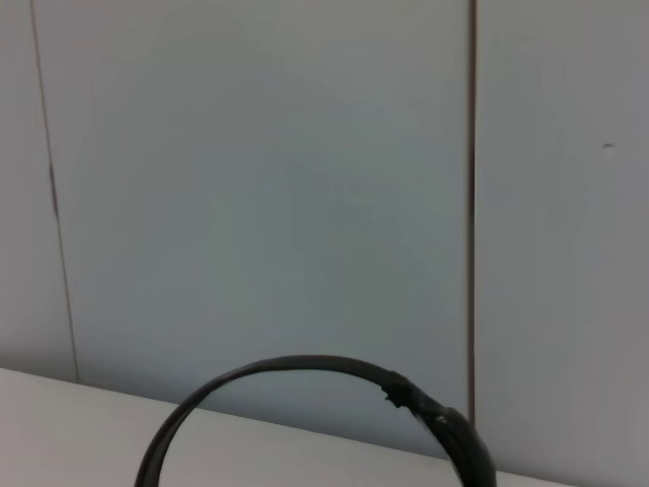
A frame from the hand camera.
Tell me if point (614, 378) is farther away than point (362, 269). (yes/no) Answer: no
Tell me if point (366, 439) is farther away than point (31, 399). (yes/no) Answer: no
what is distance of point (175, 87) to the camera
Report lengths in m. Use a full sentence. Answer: Point (175, 87) has a depth from the camera of 0.497 m.
